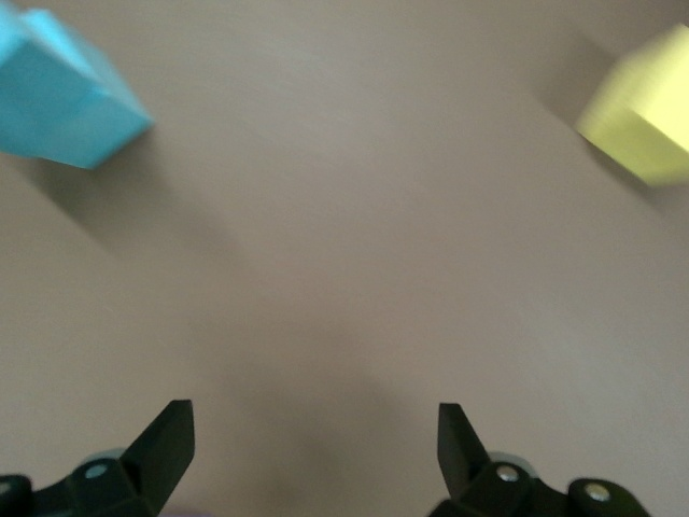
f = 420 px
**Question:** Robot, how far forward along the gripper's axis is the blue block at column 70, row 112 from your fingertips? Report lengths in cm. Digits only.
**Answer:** 9.9

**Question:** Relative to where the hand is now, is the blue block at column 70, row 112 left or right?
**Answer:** left

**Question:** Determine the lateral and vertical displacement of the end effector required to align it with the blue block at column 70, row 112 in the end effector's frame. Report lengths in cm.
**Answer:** 15.2 left, 13.7 up

